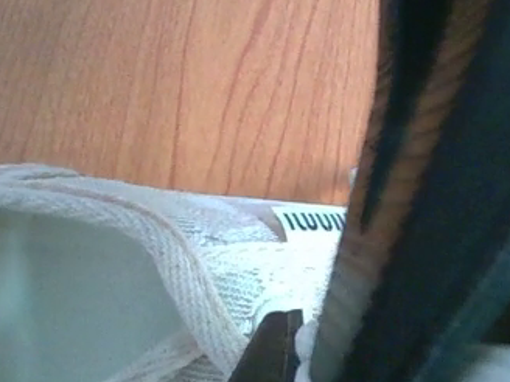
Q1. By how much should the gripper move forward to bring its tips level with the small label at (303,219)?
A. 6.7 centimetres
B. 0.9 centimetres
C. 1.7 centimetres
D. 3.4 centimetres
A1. D. 3.4 centimetres

